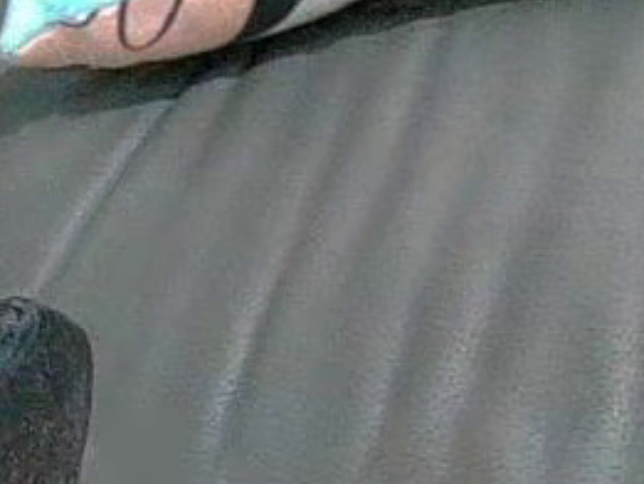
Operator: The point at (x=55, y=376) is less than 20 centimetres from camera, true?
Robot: Yes
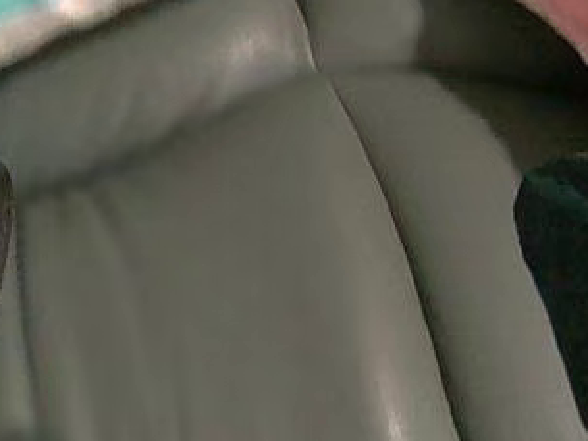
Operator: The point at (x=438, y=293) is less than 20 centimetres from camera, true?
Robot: No
